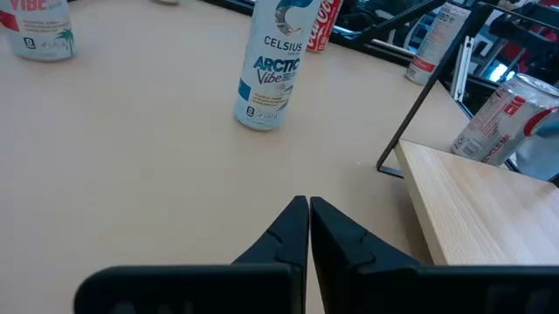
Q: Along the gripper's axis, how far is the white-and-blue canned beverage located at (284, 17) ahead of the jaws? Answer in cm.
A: 18.6 centimetres
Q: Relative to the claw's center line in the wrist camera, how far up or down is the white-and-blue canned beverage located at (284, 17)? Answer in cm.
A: 8.9 centimetres up
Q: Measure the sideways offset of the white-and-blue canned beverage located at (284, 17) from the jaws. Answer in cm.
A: 0.9 centimetres to the left
